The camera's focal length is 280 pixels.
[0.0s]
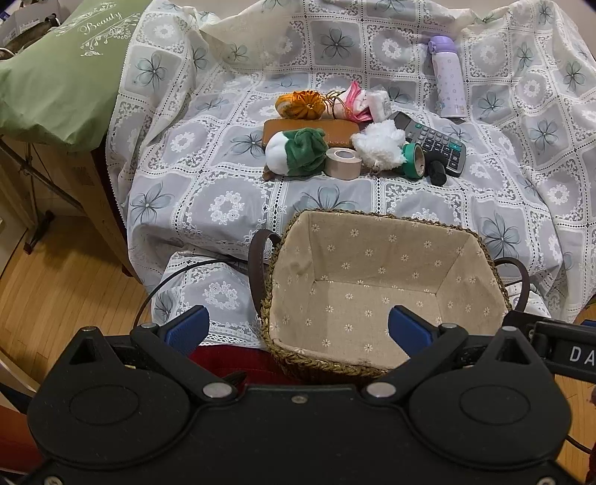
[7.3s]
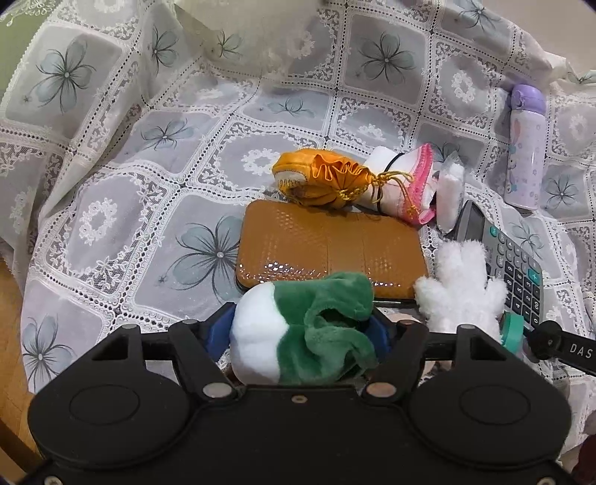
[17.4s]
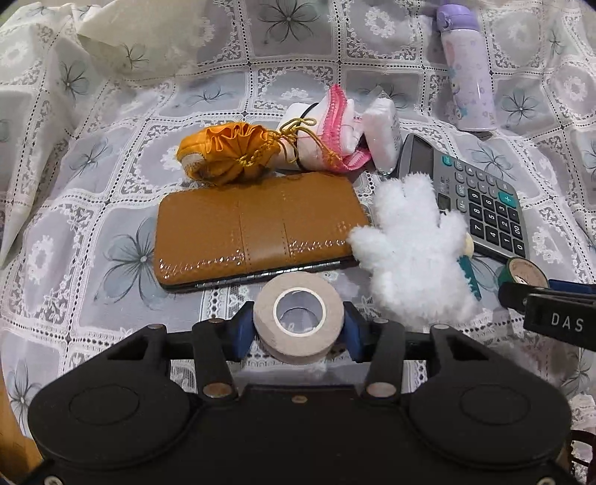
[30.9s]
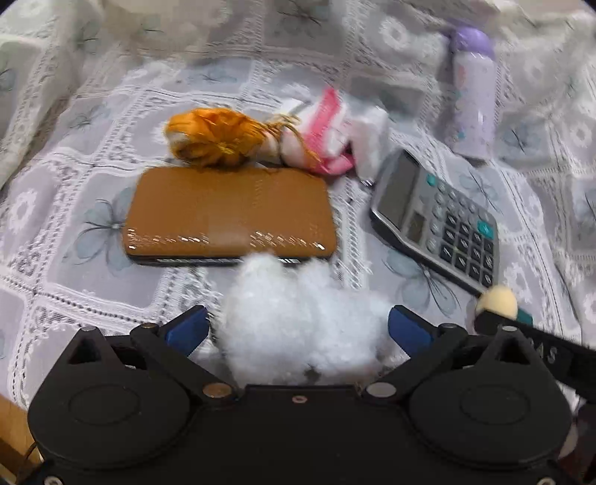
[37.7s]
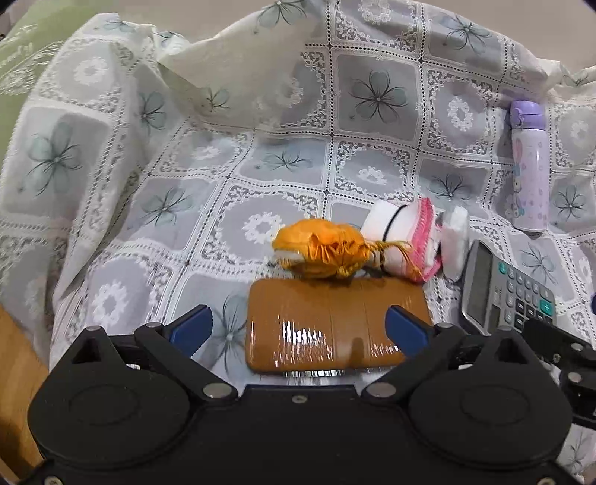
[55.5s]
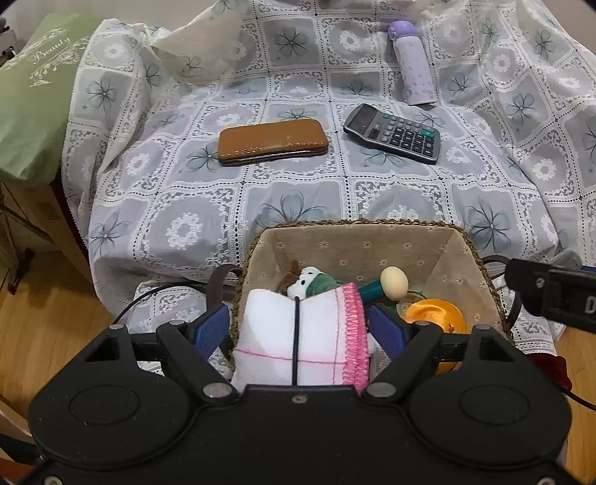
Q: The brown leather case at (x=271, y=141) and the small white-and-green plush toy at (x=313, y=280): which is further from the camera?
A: Farther: the brown leather case
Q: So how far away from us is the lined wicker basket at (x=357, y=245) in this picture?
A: Roughly 0.291 metres.
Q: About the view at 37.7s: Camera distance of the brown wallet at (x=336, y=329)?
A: The camera is 0.201 metres from the brown wallet at (x=336, y=329).
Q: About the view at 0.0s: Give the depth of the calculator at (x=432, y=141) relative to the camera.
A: Roughly 0.407 metres from the viewpoint.
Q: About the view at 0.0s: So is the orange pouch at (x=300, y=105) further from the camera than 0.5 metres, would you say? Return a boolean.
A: false
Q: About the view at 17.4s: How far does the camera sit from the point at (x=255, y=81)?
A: Roughly 0.346 metres from the viewpoint.
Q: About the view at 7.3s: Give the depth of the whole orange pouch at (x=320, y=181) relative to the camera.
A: Roughly 0.198 metres.
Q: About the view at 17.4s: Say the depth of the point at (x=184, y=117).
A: About 0.297 metres.
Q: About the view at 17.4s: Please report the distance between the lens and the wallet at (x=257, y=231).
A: Roughly 0.181 metres.
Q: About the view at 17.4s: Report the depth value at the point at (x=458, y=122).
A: The camera is 0.322 metres from the point at (x=458, y=122).
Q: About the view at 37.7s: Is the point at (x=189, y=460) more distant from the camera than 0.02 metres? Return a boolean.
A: true
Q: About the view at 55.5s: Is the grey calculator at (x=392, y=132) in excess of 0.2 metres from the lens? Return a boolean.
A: true
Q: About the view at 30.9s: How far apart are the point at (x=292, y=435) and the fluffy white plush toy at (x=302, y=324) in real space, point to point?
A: Estimated: 0.076 metres.
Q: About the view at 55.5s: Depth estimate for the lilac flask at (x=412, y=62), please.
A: About 0.434 metres from the camera.
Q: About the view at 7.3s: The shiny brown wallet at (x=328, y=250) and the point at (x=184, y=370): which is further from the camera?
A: That's the shiny brown wallet at (x=328, y=250).
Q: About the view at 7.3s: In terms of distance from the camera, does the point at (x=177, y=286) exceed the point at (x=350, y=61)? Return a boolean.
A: false
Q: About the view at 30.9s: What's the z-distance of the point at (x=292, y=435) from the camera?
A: Maybe 0.047 metres.
